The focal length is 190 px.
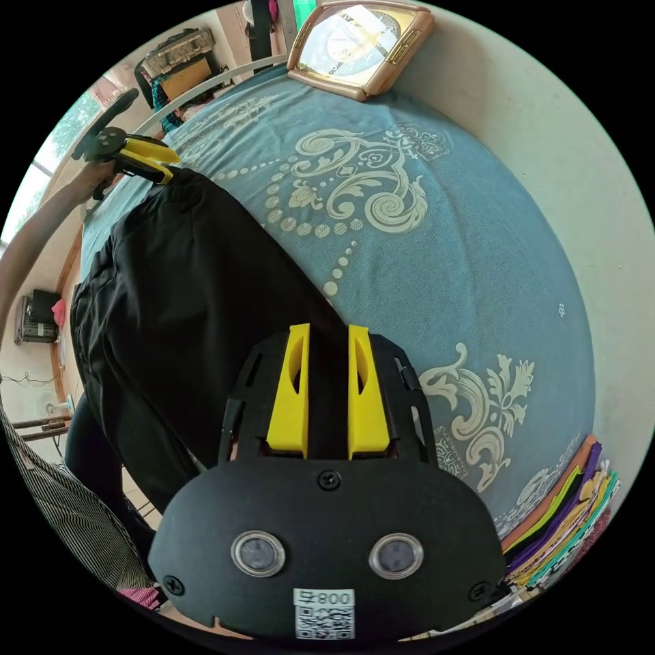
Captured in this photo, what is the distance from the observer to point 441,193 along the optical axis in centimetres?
20.3

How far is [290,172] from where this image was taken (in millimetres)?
218

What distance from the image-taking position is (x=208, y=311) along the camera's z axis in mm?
197

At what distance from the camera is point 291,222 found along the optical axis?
8.41 inches

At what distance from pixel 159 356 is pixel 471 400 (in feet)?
1.322

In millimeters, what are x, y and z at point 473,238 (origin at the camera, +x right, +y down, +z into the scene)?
(196, -129, 199)

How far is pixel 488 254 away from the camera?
197 mm

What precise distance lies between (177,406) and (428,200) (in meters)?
0.431

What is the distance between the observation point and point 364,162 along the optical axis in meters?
0.212

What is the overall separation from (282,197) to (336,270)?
0.438 ft

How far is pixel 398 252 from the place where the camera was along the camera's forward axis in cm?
20.5

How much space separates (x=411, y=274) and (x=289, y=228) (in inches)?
6.21

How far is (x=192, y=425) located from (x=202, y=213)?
284mm

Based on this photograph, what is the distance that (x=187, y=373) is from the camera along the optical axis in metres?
0.196

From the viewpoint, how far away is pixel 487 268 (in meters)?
0.196

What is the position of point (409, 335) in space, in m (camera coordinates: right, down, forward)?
(0.088, 0.002, 0.201)

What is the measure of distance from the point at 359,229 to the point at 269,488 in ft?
0.796

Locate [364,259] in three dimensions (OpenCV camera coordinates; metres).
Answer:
(0.038, -0.084, 0.207)
